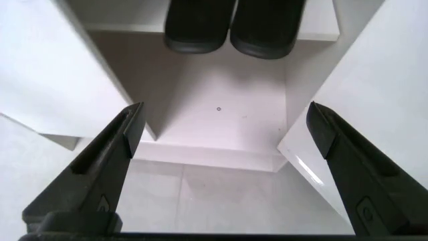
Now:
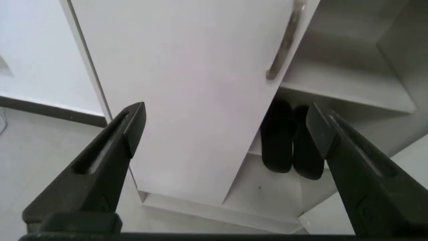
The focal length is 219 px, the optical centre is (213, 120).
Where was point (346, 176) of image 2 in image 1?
on the gripper
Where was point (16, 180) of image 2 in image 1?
out of view
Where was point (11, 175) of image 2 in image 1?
out of view
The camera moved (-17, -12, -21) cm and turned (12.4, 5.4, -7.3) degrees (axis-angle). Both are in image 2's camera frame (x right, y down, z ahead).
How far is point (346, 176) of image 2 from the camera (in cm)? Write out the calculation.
In image 1: it moves with the camera, so can't triangulate
Depth by eye ~ 9.3 cm
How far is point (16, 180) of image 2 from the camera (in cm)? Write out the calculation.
In image 1: out of view, so can't triangulate
Depth by eye ~ 71.8 cm
